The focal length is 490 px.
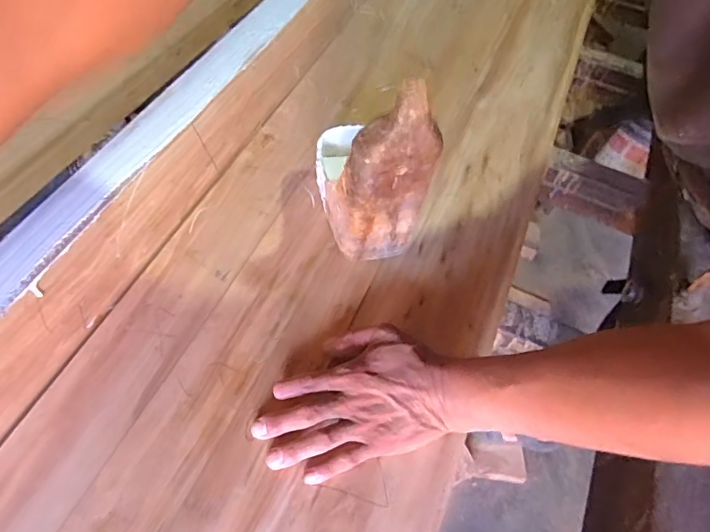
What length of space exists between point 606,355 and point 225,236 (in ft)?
1.283

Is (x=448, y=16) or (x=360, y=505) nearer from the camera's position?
(x=360, y=505)

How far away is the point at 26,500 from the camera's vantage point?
0.384 metres

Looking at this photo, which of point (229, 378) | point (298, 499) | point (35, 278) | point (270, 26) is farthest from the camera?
point (270, 26)

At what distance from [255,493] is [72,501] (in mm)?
150

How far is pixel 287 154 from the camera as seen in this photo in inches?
25.09

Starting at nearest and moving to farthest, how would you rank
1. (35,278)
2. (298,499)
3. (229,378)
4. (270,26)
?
(35,278) < (298,499) < (229,378) < (270,26)

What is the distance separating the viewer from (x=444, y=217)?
612 millimetres

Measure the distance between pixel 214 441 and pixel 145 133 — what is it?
1.007ft

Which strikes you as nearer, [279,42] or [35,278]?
[35,278]

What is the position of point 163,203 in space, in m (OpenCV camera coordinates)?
(-0.204, -0.067, 0.510)

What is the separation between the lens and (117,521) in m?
0.389

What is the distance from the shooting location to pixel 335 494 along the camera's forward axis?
42.5 centimetres

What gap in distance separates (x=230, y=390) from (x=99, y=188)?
0.224 m

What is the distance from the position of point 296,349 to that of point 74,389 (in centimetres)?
21.0

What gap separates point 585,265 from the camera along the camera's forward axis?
1.566 metres

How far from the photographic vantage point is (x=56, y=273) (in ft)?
1.306

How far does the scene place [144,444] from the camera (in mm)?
423

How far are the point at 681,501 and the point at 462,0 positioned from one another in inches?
32.39

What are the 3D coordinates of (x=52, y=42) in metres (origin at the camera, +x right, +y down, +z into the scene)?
(-0.154, -0.113, 0.239)

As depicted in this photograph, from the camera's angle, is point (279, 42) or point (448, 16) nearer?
point (279, 42)

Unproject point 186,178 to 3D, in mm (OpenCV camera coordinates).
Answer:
(-187, -96, 533)

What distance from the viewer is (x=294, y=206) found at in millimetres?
594
